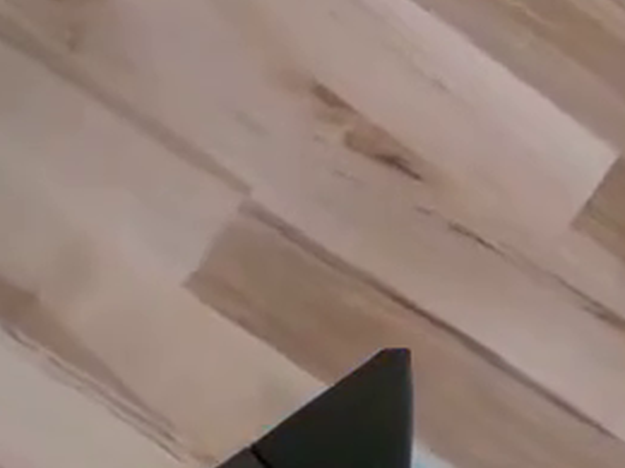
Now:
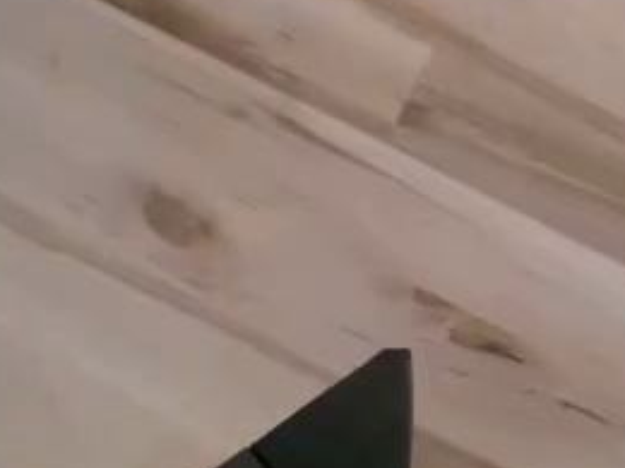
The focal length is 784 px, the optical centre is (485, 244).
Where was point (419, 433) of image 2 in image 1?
[301, 236]
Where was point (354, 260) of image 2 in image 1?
[251, 42]
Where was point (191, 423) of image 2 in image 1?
[50, 194]
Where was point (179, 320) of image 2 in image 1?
[44, 79]
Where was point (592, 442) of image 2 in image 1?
[478, 269]
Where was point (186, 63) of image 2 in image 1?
out of view
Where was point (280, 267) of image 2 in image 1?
[166, 37]
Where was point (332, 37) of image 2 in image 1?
out of view
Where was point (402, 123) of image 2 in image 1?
out of view
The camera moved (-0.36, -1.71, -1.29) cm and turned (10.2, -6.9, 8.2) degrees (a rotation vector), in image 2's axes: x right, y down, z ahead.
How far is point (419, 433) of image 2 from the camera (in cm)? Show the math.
Match in image 1: (301, 236)
Lens distortion: small
Without the rotation = (301, 236) rotated by (-10.2, 6.9, -8.2) degrees = (407, 395)
Disparity in y = 395 - 433 = -38 px
Pixels from centre = 395 - 244 = 151 px
Depth = (focal length · move down - pixels from centre · move ahead) / disparity = (784 · (-1.71) - 151 · (-1.29)) / (-38) = (-1340.64 - (-194.79)) / (-38) = -1145.85 / (-38) = 30.2 cm
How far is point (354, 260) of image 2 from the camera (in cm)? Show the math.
Match in image 1: (251, 42)
Lens distortion: small
Without the rotation = (251, 42) rotated by (-10.2, 6.9, -8.2) degrees = (340, 216)
Disparity in y = 216 - 260 = -44 px
Pixels from centre = 216 - 244 = -28 px
Depth = (focal length · move down - pixels from centre · move ahead) / disparity = (784 · (-1.71) - (-28) · (-1.29)) / (-44) = (-1340.64 - 36.12) / (-44) = -1376.76 / (-44) = 31.3 cm
